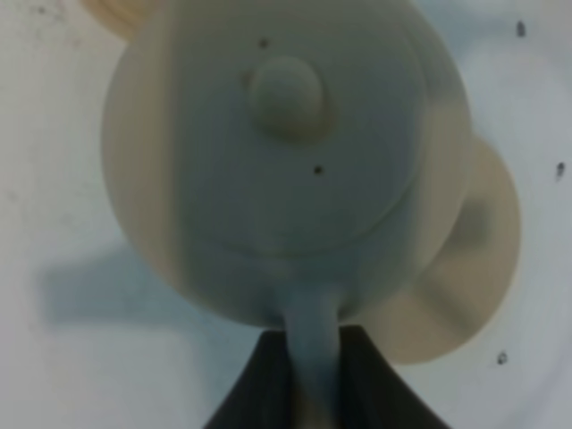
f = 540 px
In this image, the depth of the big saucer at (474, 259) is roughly 0.26m.
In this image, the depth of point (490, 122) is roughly 0.27m.
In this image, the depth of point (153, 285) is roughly 0.21m.
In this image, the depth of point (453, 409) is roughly 0.29m.
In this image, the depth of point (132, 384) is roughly 0.21m.
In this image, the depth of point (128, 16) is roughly 0.18m.
